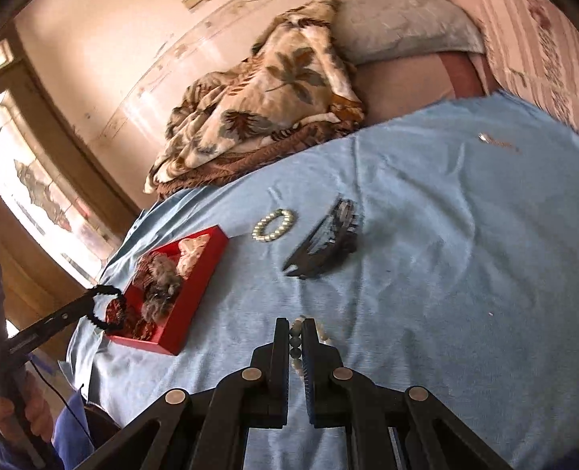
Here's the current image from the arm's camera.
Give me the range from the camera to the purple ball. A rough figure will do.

This photo doesn't show any purple ball.

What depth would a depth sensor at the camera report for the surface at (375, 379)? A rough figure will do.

In camera coordinates, the surface at (375, 379) has a depth of 16 centimeters.

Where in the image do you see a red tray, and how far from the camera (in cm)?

(183, 307), 31 centimeters

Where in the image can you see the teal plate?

I can't find the teal plate in this picture.

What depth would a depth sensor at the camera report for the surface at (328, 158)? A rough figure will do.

In this image, the depth of the surface at (328, 158) is roughly 49 centimeters.

